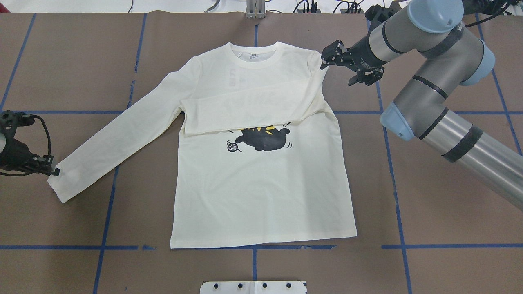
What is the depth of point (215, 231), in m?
0.77
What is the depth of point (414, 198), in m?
0.81
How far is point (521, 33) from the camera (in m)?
1.02
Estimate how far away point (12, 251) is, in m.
0.74
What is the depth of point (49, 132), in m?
0.86
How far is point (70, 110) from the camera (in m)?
0.89
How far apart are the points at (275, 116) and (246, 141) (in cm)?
12.1
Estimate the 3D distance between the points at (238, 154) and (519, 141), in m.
0.86
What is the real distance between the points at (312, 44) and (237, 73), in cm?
28.5
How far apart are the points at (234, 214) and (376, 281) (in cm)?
40.4
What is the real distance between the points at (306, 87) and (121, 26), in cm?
69.6
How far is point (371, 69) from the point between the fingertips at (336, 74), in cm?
13.8
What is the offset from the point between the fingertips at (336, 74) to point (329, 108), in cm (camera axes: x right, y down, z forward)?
1.1, 7.4, 12.3
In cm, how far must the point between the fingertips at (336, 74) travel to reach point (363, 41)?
15.9
